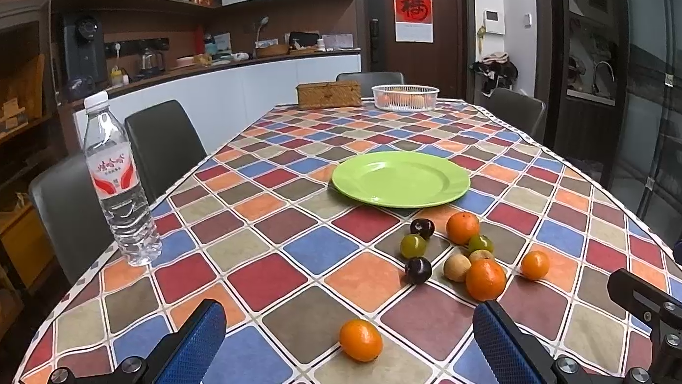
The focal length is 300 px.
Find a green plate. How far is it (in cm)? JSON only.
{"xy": [389, 178], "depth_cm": 49.0}
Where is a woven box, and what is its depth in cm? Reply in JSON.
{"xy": [318, 94], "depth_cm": 110.6}
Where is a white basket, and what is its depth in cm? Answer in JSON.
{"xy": [408, 98], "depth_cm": 100.8}
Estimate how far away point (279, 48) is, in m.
1.99
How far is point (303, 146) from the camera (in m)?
0.69
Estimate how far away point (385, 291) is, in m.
0.28
